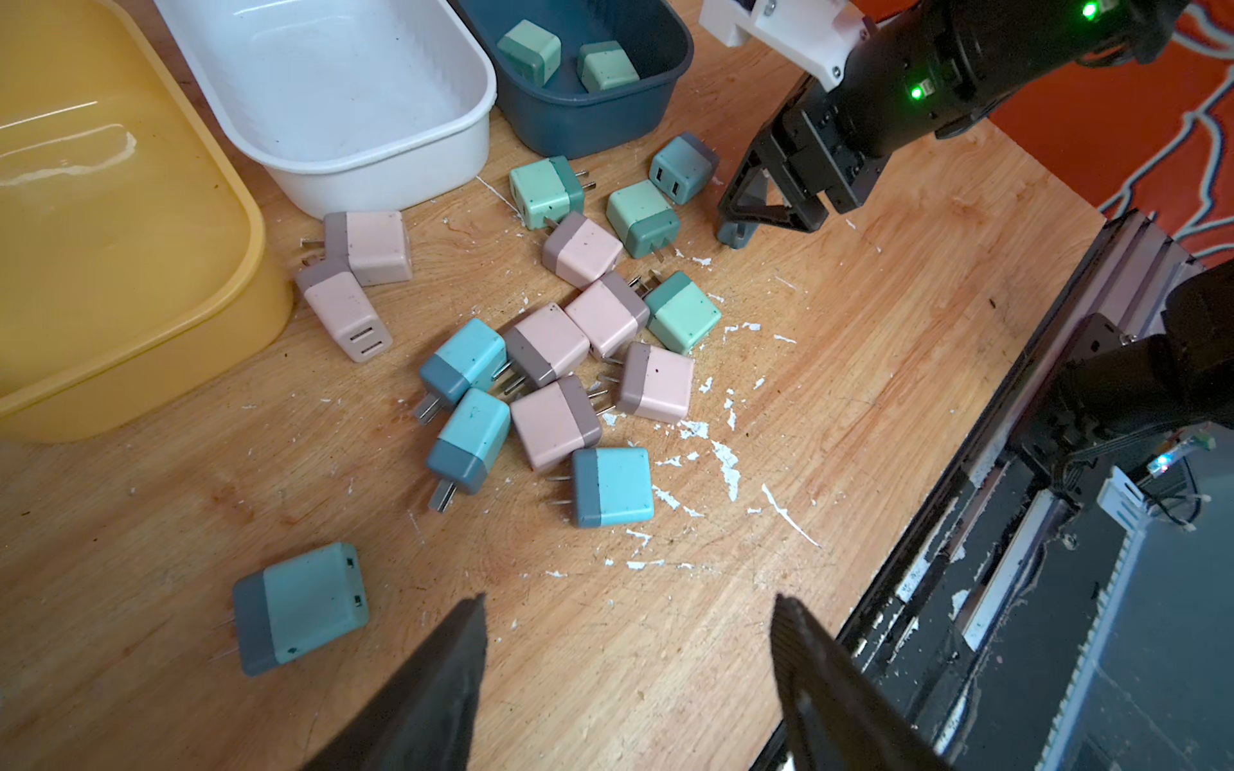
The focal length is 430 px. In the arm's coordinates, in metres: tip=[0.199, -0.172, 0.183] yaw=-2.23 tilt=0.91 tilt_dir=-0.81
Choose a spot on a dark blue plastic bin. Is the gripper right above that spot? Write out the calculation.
Dark blue plastic bin: pixel (567, 121)
Where the gripper would land: (567, 595)
Offset right in the picture ≈ -0.018 m
Offset up in the picture ≈ 0.298 m
Picture right, in the arm's axes = (cos(yaw), sin(yaw)) = (cos(-2.23), sin(-2.23)) = (-0.612, -0.790)
Picture up, in the arm's axes = (-sin(yaw), cos(yaw)) = (0.790, -0.612)
Move = offset right × picture right + offset up × picture up = -0.018 × (-0.612, -0.790) + 0.298 × (0.790, -0.612) = (0.246, -0.168) m
New position = tip + move = (0.199, -0.172) + (0.246, -0.168) = (0.445, -0.340) m
Distance to move = √(0.246² + (-0.168)²) = 0.298 m
Lined up (within 0.02 m)? 0.298 ≥ 0.02, so no
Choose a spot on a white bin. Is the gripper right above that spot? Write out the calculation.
White bin: pixel (349, 89)
Where the gripper would land: (567, 595)
Offset right in the picture ≈ -0.191 m
Offset up in the picture ≈ 0.341 m
Picture right, in the arm's axes = (cos(yaw), sin(yaw)) = (cos(-2.23), sin(-2.23)) = (-0.612, -0.790)
Picture up, in the arm's axes = (-sin(yaw), cos(yaw)) = (0.790, -0.612)
Move = offset right × picture right + offset up × picture up = -0.191 × (-0.612, -0.790) + 0.341 × (0.790, -0.612) = (0.386, -0.058) m
New position = tip + move = (0.199, -0.172) + (0.386, -0.058) = (0.585, -0.230) m
Distance to move = √(0.386² + (-0.058)²) = 0.390 m
Lined up (within 0.02 m)? 0.390 ≥ 0.02, so no
